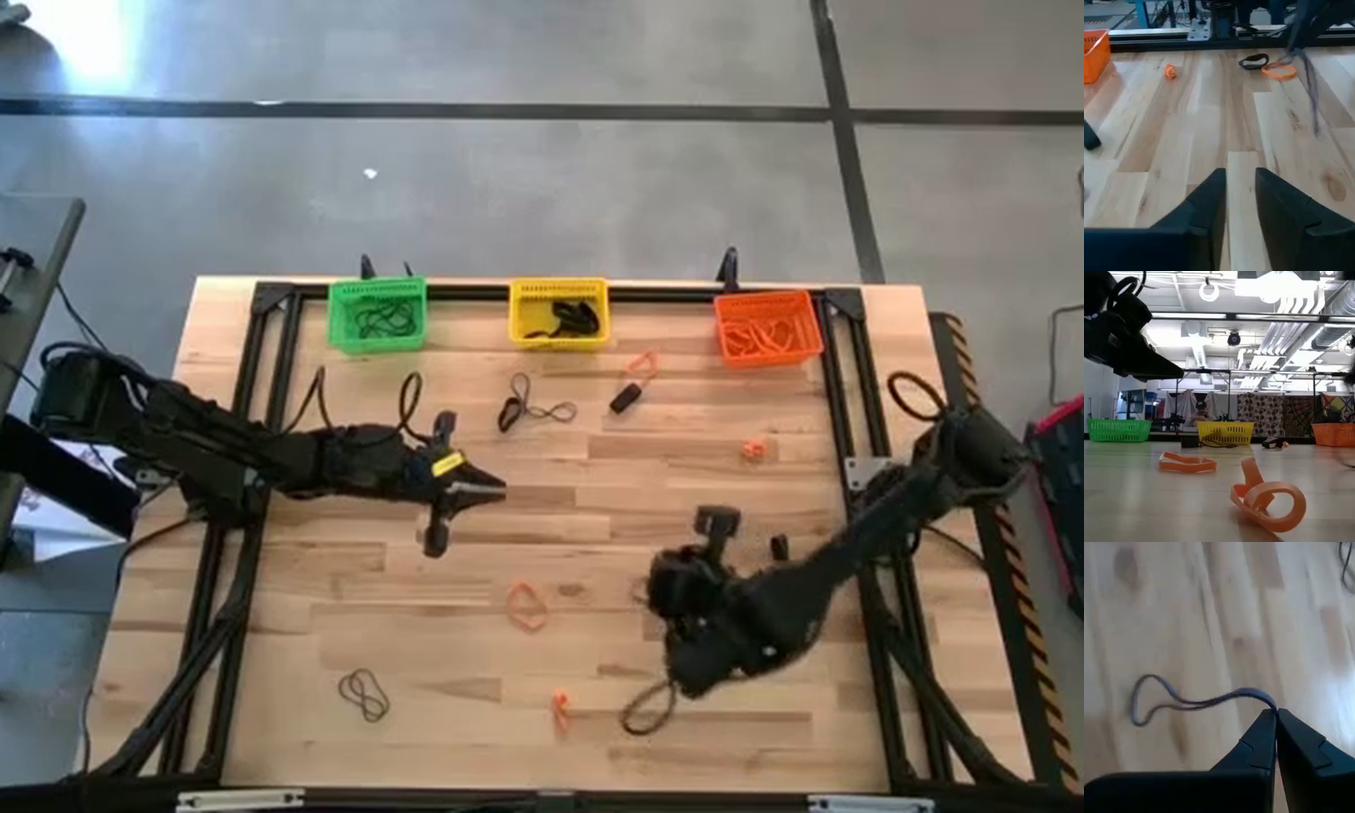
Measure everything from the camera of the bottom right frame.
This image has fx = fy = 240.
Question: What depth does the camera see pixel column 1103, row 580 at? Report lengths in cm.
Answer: About 18.2 centimetres.

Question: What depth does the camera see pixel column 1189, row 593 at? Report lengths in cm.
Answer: About 20.7 centimetres.

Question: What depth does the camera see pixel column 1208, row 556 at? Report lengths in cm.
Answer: About 22.1 centimetres.

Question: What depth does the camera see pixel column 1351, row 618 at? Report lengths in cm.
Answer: About 29.5 centimetres.

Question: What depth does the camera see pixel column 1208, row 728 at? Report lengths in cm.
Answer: About 19.4 centimetres.

